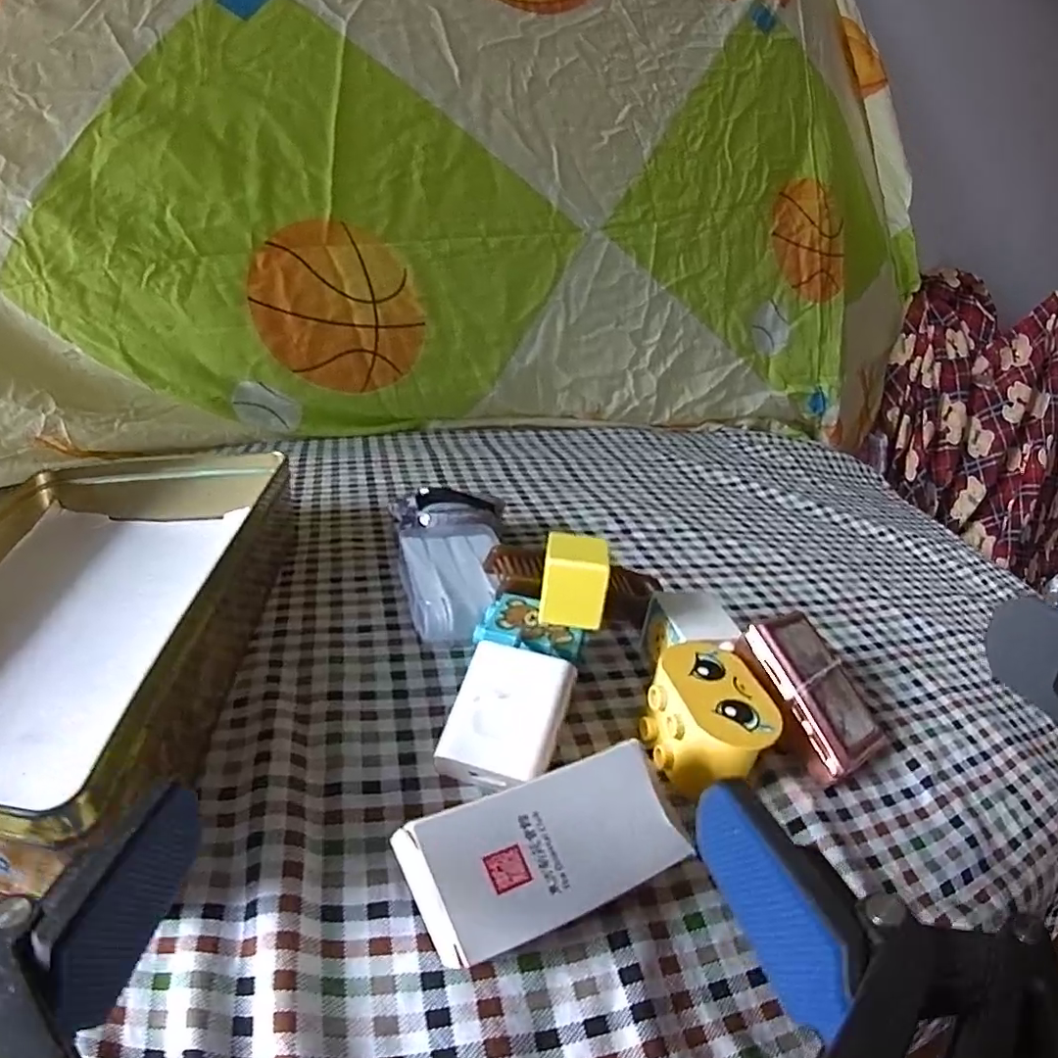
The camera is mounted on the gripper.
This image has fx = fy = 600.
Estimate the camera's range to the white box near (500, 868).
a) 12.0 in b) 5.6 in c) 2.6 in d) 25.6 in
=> b
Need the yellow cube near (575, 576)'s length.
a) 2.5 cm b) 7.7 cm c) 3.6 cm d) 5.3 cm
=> c
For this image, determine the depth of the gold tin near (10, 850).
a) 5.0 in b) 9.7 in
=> a
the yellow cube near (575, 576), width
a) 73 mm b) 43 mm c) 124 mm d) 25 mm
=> d
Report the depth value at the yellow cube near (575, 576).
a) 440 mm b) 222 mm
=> b
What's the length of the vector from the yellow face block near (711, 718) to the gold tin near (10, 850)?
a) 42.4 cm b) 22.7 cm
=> b
